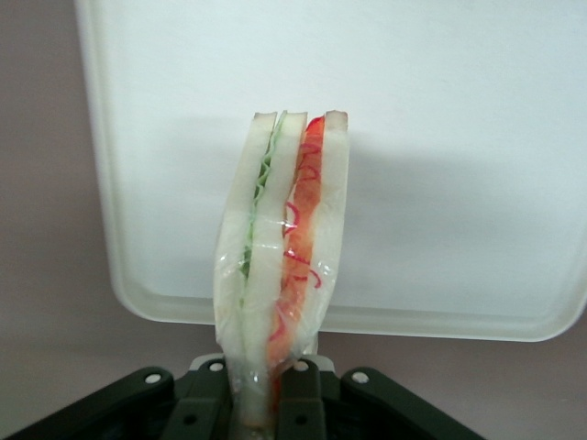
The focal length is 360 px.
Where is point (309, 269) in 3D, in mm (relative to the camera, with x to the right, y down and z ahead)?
(5, 15, 123)

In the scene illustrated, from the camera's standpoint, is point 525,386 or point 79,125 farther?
point 525,386

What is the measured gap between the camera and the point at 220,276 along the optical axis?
0.12 metres

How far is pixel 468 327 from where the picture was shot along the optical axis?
305mm

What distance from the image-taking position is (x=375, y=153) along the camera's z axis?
0.25m

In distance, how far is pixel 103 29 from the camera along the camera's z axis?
217 millimetres

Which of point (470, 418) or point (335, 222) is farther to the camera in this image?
point (470, 418)

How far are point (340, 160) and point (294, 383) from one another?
8.9cm

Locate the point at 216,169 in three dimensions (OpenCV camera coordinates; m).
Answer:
(-0.056, -0.039, 0.252)

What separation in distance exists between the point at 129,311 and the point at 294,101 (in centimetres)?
21.7

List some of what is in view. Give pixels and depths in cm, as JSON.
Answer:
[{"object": "tray", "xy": [459, 137], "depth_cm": 24.4}, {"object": "wrapped sandwich", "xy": [282, 266], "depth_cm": 12.3}]

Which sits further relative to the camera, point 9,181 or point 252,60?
point 9,181

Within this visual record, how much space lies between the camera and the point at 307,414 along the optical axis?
0.287ft

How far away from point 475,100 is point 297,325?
0.670 feet

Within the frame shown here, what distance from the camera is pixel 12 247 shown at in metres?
0.28

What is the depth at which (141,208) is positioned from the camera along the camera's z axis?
0.26m

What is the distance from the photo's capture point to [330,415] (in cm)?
10.7

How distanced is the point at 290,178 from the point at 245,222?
0.03 m
